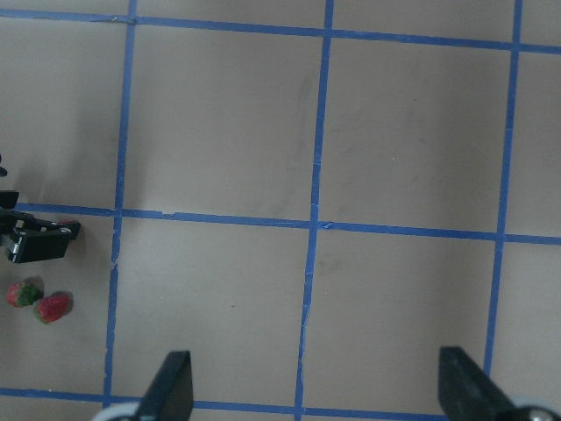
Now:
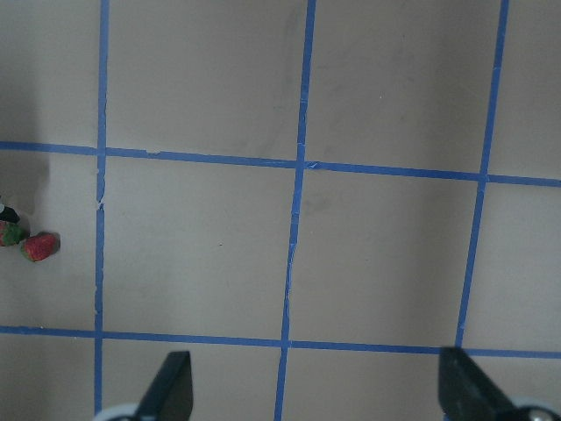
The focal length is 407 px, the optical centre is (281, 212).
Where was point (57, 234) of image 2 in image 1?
[70, 295]
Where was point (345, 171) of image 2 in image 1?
[359, 231]
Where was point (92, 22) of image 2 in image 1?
[114, 91]
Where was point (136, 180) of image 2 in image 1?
[150, 240]
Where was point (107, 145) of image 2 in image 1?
[124, 206]
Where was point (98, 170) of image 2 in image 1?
[114, 231]
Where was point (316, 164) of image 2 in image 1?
[330, 224]
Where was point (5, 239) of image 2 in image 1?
[19, 299]
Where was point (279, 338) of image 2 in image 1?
[292, 404]
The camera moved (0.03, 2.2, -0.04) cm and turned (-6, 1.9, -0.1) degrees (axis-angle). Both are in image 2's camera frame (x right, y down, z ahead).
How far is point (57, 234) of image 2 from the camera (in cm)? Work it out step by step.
Same point in image 1: (70, 295)
Lens distortion: small
With the camera's turn undone = (70, 295) rotated by (6, -1.9, 0.1) degrees = (56, 252)
Shift in y = 252 − 234 = 18 px
Pixels from centre = 252 − 212 = 40 px
Depth = (focal length × move down − pixels from centre × move ahead) ÷ shift = (407 × 2.2 − 40 × (-0.04)) ÷ 18 = (895.4 − (-1.6)) ÷ 18 = 897 ÷ 18 = 49.8 cm
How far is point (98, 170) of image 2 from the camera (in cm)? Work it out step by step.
Same point in image 1: (114, 231)
Lens distortion: small
With the camera's turn undone = (114, 231) rotated by (6, -1.9, 0.1) degrees = (98, 188)
Shift in y = 188 − 170 = 18 px
Pixels from centre = 188 − 212 = -24 px
Depth = (focal length × move down − pixels from centre × move ahead) ÷ shift = (407 × 2.2 − (-24) × (-0.04)) ÷ 18 = (895.4 − 0.96) ÷ 18 = 894.44 ÷ 18 = 49.7 cm
